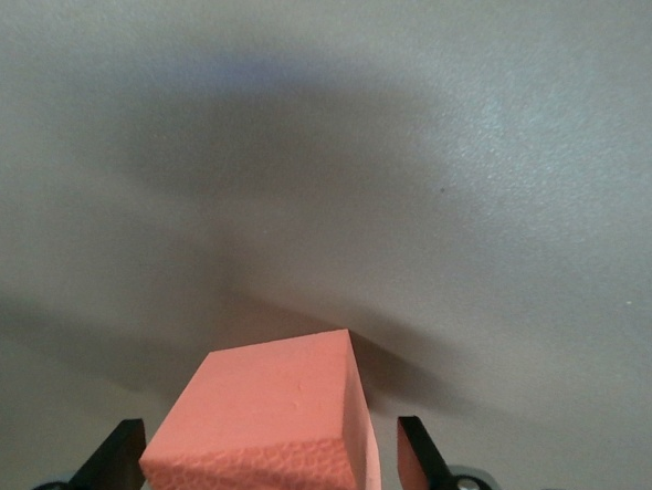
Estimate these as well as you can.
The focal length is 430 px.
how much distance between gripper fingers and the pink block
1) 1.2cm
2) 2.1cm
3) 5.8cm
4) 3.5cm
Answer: 3) 5.8cm
